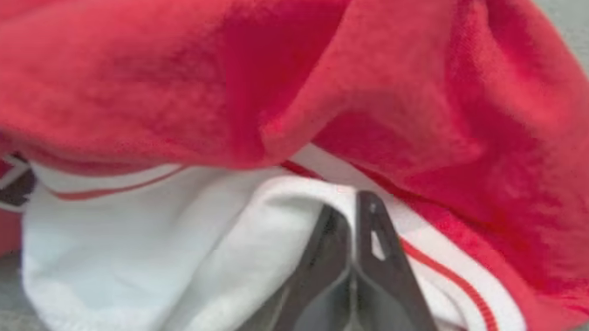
If I'm looking through this camera, how far away is pixel (490, 265)?
Answer: ~114 mm.
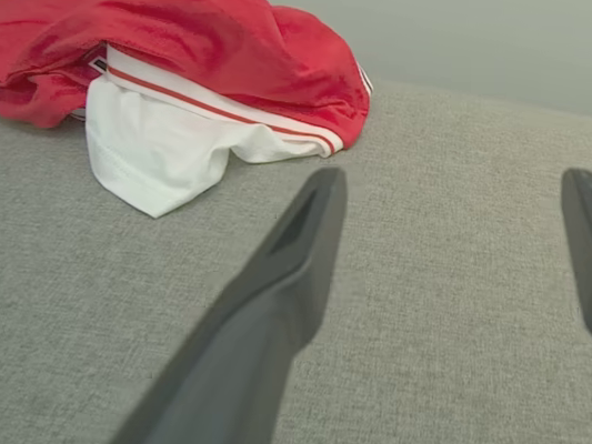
If I'm looking through this camera, how far away is pixel (404, 441)?
Answer: ~208 mm.
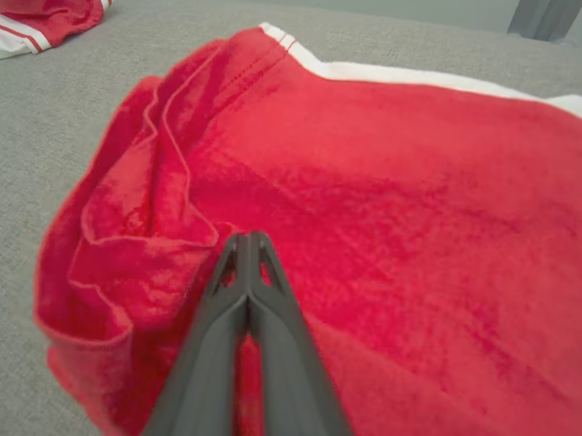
If I'm looking through this camera, how far away is pixel (20, 42)?
Answer: ~255 mm.
